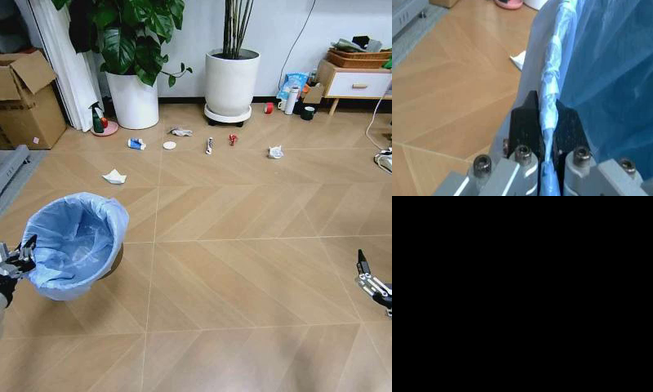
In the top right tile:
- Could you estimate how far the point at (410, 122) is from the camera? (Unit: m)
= 0.666
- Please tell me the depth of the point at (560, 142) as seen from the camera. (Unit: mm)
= 98
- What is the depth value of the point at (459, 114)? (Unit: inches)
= 28.5
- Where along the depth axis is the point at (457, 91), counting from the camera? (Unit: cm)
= 80.0
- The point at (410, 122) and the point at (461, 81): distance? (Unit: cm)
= 23.6
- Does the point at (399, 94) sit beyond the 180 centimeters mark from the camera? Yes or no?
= no
